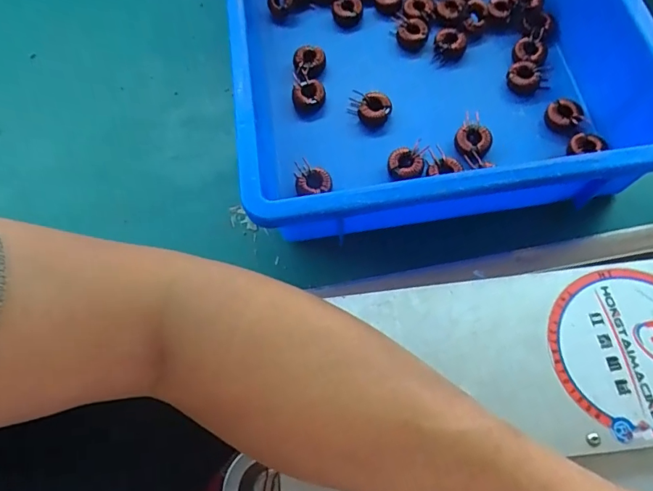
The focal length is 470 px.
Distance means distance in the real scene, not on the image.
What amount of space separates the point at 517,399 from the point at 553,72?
273 mm

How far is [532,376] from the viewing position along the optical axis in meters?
0.273

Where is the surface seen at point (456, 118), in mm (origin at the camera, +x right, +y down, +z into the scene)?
(108, -106, 390)

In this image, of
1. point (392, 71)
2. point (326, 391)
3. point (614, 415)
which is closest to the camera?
point (326, 391)

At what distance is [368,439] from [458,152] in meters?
0.240

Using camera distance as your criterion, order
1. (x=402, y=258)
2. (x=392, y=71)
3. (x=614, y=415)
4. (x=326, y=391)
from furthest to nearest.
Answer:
(x=392, y=71)
(x=402, y=258)
(x=614, y=415)
(x=326, y=391)

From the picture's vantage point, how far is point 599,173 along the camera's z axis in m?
0.281

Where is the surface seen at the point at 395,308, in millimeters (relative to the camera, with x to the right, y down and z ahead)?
(43, 39, 291)

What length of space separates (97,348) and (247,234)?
17.4cm

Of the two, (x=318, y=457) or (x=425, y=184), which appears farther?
(x=425, y=184)

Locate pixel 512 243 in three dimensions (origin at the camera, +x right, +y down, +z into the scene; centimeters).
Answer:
(13.7, -0.1, 34.5)

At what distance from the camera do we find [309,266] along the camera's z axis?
35.2 centimetres

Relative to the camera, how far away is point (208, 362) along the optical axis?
0.715 ft

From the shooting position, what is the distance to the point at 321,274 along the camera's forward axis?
0.351 meters

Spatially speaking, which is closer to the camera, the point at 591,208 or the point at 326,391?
the point at 326,391

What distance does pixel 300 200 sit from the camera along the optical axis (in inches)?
11.08

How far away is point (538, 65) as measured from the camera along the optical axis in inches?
15.35

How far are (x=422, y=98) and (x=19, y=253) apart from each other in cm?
32.2

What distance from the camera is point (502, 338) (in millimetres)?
282

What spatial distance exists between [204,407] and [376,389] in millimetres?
86

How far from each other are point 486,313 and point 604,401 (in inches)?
3.11

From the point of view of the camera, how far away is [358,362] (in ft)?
0.737

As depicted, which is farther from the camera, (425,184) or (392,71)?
(392,71)
